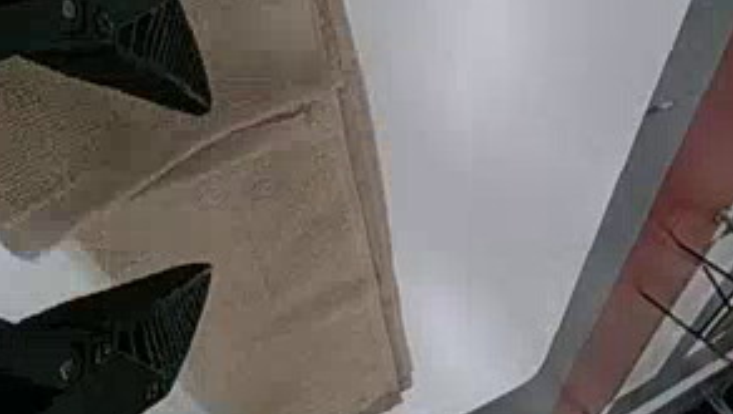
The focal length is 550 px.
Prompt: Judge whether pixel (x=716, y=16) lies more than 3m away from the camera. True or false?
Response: False

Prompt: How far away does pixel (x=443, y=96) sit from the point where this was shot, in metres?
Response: About 0.361m

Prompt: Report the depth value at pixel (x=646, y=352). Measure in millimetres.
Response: About 4200mm

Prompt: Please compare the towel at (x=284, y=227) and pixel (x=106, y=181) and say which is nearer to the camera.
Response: Pixel (x=106, y=181)

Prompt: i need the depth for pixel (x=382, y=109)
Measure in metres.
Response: About 0.347m

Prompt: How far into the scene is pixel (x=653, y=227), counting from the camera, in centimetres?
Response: About 276.9cm

